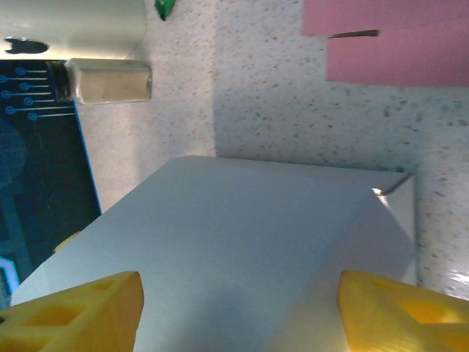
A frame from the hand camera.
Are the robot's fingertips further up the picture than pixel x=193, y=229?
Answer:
nope
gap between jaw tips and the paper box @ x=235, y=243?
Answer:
36 millimetres
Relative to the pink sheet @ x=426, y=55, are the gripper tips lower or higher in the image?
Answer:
lower
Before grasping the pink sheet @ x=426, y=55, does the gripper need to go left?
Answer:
nope
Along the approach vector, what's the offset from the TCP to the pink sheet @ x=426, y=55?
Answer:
70 millimetres
